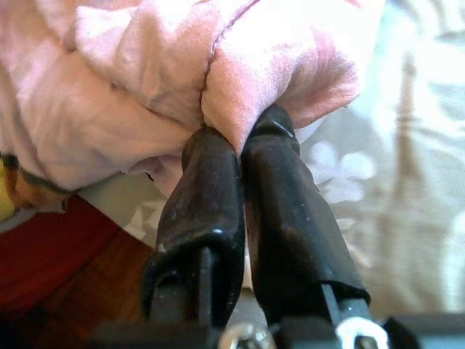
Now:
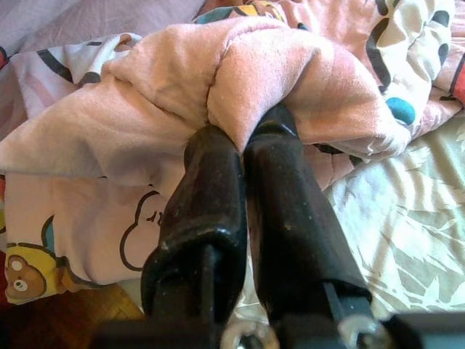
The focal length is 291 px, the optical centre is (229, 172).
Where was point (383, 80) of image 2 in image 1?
out of view
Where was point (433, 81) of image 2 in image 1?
out of view
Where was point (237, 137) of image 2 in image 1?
moved
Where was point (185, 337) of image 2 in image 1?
on the gripper
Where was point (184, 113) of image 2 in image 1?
moved
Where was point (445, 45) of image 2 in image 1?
out of view
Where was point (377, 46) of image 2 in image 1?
out of view
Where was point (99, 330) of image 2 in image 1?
on the gripper
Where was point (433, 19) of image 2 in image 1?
out of view
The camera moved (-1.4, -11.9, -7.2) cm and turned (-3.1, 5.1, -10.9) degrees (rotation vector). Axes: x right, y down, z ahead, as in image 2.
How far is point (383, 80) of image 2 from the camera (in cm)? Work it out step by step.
In image 1: out of view, so can't triangulate
Depth ≈ 26.4 cm
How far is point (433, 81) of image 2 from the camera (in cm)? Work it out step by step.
In image 1: out of view, so can't triangulate
Depth ≈ 28.5 cm
